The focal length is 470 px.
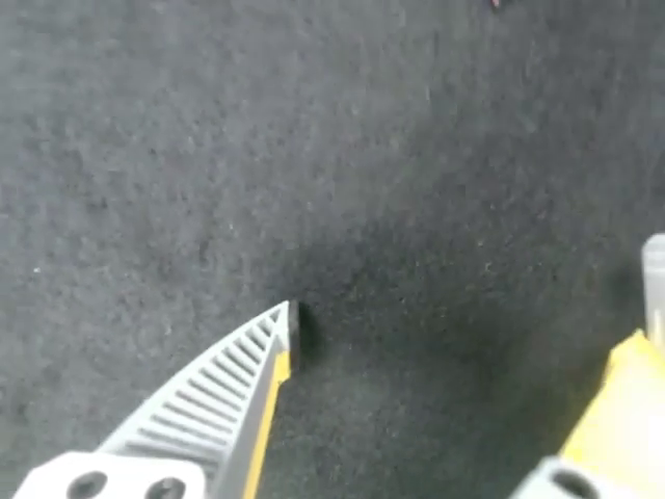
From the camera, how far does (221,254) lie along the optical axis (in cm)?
12.0

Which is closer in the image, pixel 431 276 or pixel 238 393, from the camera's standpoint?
pixel 238 393

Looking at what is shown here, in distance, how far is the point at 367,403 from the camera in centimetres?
13.4

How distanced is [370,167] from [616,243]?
0.236 feet

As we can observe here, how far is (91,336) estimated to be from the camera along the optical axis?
0.122 metres

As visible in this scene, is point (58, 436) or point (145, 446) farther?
point (58, 436)

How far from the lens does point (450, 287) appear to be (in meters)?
0.128

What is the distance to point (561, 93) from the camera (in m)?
0.119

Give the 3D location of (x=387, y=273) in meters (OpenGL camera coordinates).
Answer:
(0.017, -0.008, -0.126)

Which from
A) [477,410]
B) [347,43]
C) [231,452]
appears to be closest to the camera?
[231,452]

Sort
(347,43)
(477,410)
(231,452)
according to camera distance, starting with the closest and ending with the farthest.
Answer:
(231,452) < (347,43) < (477,410)

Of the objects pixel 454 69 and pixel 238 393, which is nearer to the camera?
pixel 238 393

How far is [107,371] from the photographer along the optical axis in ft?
0.408

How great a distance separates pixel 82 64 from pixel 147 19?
1.8 centimetres

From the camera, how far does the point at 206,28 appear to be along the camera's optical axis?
0.356ft

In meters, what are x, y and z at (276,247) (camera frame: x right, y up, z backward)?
(-0.011, -0.001, -0.121)

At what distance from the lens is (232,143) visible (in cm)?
11.5

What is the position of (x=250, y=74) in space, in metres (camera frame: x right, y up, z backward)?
(-0.017, 0.040, -0.111)

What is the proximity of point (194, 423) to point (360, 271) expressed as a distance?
5.7 centimetres

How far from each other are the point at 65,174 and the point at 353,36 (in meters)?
0.075

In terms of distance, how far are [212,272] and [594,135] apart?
0.343 ft

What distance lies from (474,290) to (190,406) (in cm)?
7.9

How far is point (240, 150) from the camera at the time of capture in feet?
0.377
